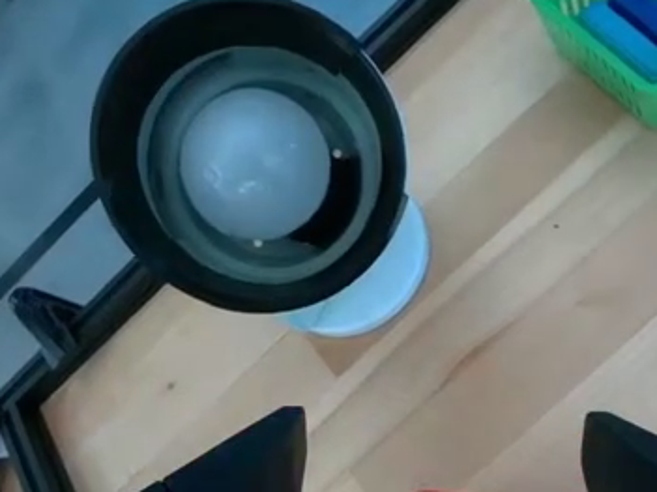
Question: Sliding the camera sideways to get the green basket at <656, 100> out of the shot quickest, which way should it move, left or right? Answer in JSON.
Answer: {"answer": "left"}

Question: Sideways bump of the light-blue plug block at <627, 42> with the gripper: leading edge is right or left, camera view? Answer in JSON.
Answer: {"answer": "right"}

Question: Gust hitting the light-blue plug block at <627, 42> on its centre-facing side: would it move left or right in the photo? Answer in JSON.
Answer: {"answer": "right"}

